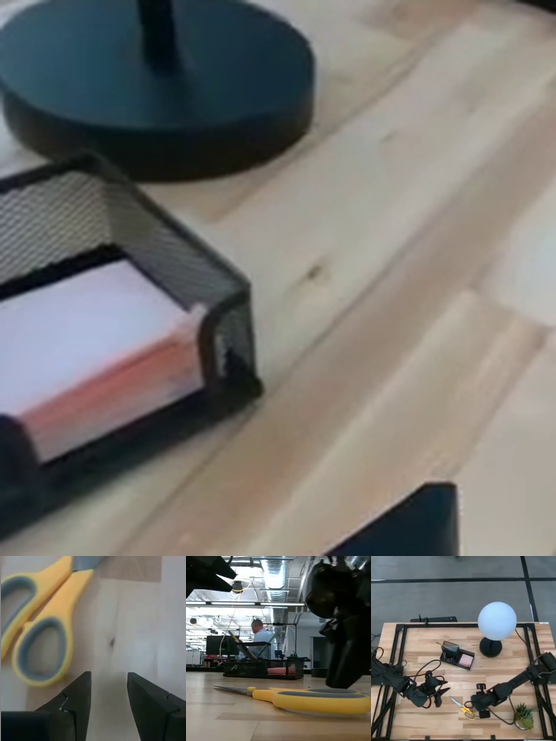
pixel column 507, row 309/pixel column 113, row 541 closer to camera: pixel column 113, row 541
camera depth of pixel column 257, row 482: 31.2 centimetres
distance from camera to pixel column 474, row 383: 34.5 centimetres
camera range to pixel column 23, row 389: 32.5 centimetres
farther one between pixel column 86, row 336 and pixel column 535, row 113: pixel column 535, row 113
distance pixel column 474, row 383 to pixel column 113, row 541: 14.2 centimetres
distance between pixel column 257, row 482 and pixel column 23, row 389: 8.2 centimetres
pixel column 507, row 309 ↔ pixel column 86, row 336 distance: 16.7 centimetres
